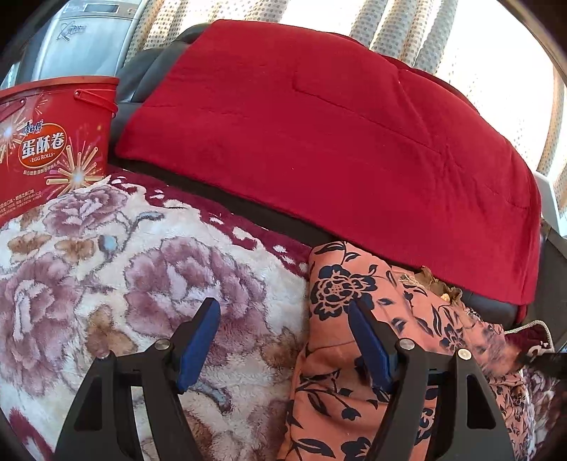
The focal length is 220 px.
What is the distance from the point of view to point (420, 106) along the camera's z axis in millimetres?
333

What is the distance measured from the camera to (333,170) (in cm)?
34.7

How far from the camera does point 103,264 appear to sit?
0.150 metres

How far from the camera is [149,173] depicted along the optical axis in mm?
347

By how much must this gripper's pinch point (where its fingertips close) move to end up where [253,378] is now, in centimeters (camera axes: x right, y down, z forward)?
(-2.4, 6.9, 1.2)

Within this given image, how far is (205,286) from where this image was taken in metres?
0.188

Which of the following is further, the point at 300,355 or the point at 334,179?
the point at 334,179

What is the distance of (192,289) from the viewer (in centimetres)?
17.9

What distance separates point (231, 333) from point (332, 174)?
0.950 feet

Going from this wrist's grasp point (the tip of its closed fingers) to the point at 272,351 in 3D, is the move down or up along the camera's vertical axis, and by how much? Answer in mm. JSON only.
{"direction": "down", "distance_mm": 58}

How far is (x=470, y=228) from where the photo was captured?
34.0 centimetres

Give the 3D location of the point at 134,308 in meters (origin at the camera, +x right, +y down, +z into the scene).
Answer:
(-0.116, 0.051, 0.134)

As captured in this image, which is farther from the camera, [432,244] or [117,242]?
[432,244]

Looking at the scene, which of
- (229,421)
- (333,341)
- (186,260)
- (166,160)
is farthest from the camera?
(166,160)

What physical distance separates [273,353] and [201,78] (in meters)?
0.504

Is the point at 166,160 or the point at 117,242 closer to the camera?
the point at 117,242

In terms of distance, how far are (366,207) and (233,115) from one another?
0.290 metres

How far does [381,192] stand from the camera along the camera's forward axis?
0.348 m

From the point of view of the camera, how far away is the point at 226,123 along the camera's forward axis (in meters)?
0.342

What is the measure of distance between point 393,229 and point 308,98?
11.28 inches

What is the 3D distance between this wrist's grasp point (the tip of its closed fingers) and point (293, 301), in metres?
0.102

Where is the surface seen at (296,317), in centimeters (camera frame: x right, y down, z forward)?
(1.1, 7.5, 21.2)

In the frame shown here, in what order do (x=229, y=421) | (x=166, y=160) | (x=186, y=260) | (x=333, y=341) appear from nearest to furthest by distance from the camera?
1. (x=229, y=421)
2. (x=333, y=341)
3. (x=186, y=260)
4. (x=166, y=160)

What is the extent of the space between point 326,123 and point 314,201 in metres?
0.147

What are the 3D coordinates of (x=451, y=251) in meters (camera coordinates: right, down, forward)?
(0.336, 0.018, 0.347)

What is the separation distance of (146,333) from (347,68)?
0.537m

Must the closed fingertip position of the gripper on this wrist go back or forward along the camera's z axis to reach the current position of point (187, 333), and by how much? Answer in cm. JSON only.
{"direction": "back", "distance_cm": 4.9}
